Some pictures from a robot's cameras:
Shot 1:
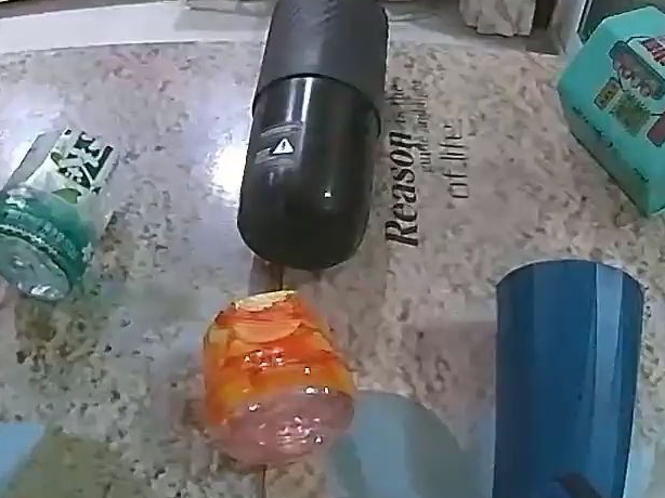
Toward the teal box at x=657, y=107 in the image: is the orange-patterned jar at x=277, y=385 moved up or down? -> up
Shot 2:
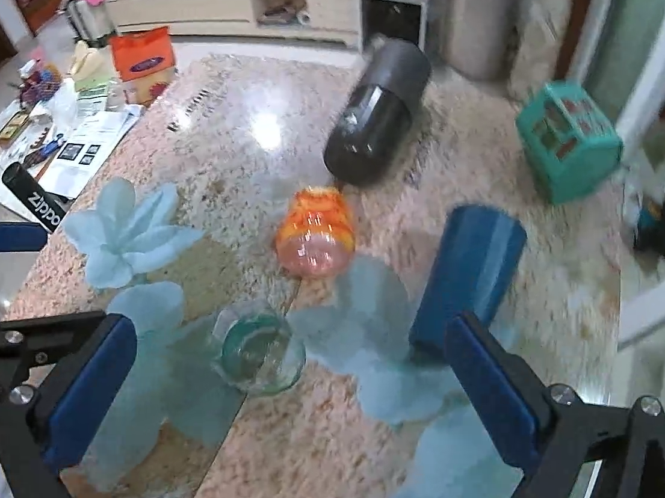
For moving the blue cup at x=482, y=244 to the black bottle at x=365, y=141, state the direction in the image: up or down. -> up
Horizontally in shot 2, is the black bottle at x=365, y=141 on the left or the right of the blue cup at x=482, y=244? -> left
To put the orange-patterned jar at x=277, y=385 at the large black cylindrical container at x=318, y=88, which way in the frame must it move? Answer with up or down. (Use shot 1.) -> up
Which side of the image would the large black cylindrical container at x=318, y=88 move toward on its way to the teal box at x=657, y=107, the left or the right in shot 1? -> right
